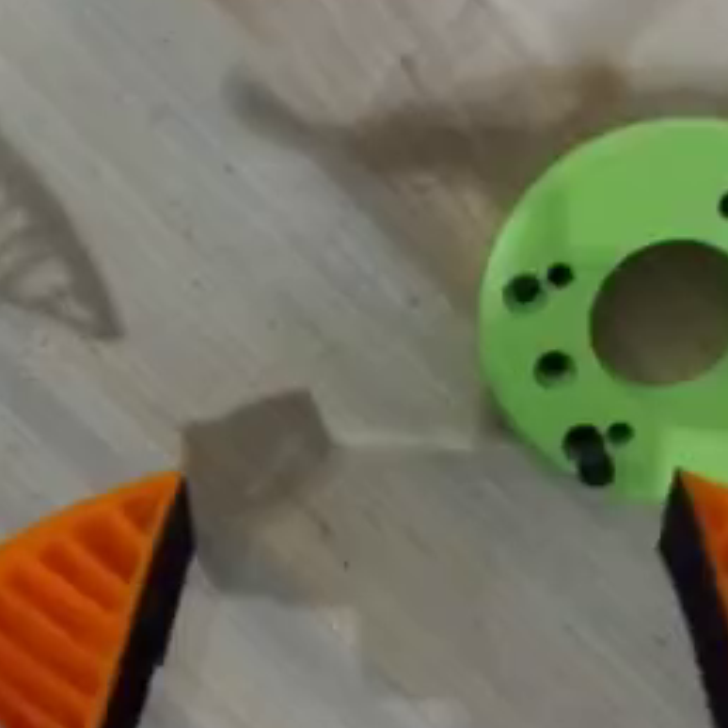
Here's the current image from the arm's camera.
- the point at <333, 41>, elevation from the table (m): 0.000
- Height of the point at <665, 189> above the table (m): 0.022
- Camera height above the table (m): 0.258
